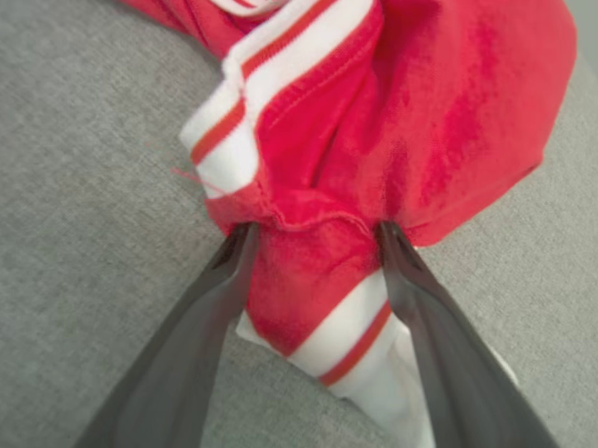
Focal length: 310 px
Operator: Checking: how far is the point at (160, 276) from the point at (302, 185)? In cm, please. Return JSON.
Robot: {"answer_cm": 4.9}
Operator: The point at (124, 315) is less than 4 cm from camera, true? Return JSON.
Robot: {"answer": false}
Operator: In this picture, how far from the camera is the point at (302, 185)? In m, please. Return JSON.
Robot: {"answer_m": 0.098}
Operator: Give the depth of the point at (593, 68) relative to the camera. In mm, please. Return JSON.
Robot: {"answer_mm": 195}
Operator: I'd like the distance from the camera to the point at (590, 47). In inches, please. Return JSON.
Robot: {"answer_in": 7.8}
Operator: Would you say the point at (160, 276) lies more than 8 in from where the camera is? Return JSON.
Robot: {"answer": false}
